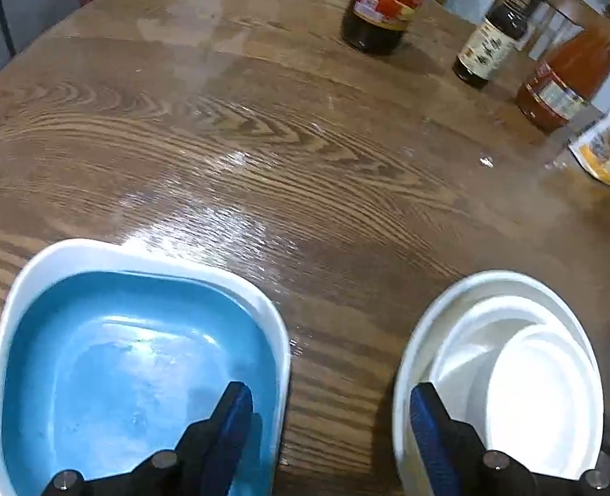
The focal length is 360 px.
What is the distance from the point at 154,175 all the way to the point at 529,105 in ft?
1.28

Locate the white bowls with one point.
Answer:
(499, 403)

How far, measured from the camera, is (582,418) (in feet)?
0.39

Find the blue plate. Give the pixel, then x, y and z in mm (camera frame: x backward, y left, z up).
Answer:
(131, 383), at (-149, 85, -62)

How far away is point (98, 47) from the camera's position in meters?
0.26

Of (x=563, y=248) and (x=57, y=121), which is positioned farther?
(x=563, y=248)

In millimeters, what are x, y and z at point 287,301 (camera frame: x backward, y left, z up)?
(-193, 10, -29)

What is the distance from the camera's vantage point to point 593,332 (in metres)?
0.23

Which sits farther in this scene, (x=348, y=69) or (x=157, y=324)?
(x=348, y=69)

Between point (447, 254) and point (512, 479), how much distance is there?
18.5 centimetres

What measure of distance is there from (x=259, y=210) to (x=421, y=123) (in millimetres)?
168

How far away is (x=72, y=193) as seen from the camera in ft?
0.64

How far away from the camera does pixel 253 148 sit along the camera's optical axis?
0.23 m

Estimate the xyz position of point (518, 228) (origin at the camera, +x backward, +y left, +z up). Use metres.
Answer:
(-0.258, -0.175, 0.021)

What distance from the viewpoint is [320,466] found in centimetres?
15.6

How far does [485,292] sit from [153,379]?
0.537ft

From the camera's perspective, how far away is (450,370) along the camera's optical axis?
130 millimetres

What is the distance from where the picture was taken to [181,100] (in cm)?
24.4

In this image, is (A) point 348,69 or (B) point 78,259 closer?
(B) point 78,259
